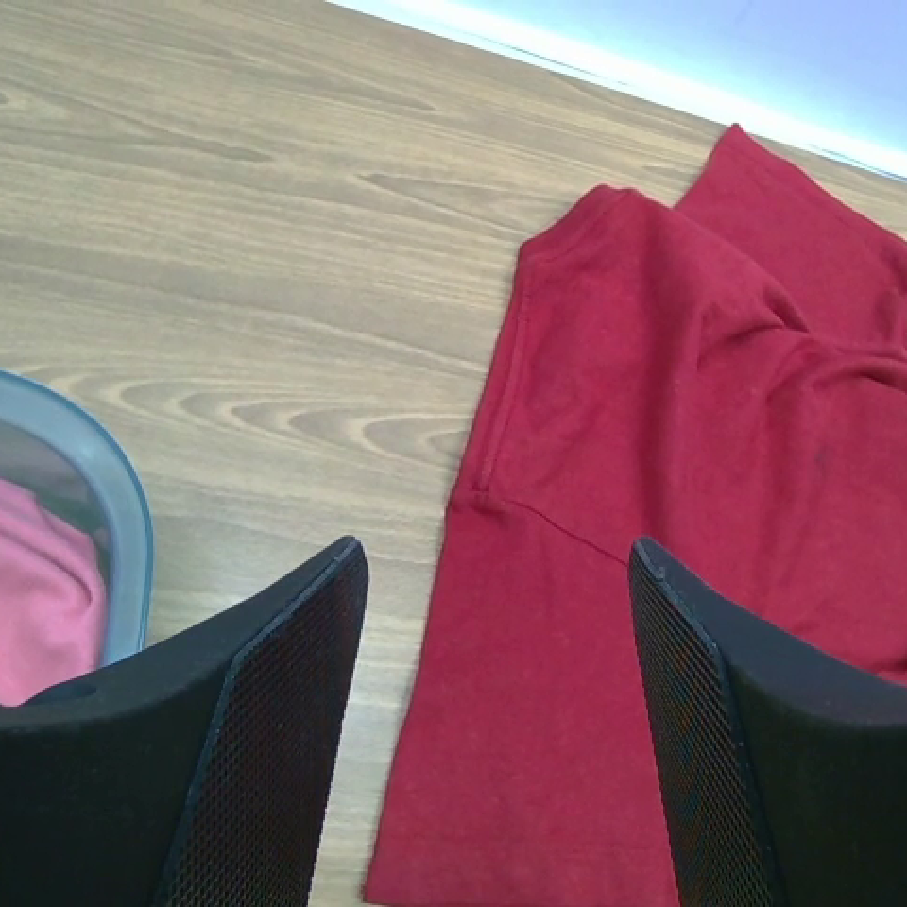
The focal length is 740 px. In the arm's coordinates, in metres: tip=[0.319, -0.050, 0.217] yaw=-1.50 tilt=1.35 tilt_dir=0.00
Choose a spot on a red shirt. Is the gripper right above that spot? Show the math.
Red shirt: at (711, 386)
Spot straight below the gripper: (376, 706)
Gap right in the image ≈ 0.175 m
Gap up in the image ≈ 0.182 m
Image right, in the arm's axes = (cos(yaw), sin(yaw)) = (cos(-1.50), sin(-1.50)) = (0.071, -0.997)
Image up, in the arm's axes = (-sin(yaw), cos(yaw)) = (0.997, 0.071)
Move = gap right · image right + gap up · image up = 0.175 · (0.071, -0.997) + 0.182 · (0.997, 0.071) = (0.194, -0.162) m
Goal = tip + move = (0.319, -0.050) + (0.194, -0.162) = (0.513, -0.212) m
Length of the move = √(0.194² + (-0.162)²) = 0.253 m
Lined up (within 0.02 m)? 0.253 ≥ 0.02, so no
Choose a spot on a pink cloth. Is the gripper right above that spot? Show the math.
Pink cloth: at (10, 584)
Spot straight below the gripper: (376, 706)
Gap right in the image ≈ -0.135 m
Gap up in the image ≈ 0.027 m
Image right, in the arm's axes = (cos(yaw), sin(yaw)) = (cos(-1.50), sin(-1.50)) = (0.071, -0.997)
Image up, in the arm's axes = (-sin(yaw), cos(yaw)) = (0.997, 0.071)
Move = gap right · image right + gap up · image up = -0.135 · (0.071, -0.997) + 0.027 · (0.997, 0.071) = (0.017, 0.137) m
Goal = tip + move = (0.319, -0.050) + (0.017, 0.137) = (0.336, 0.087) m
Length of the move = √(0.017² + 0.137²) = 0.138 m
Lined up (within 0.02 m)? 0.138 ≥ 0.02, so no
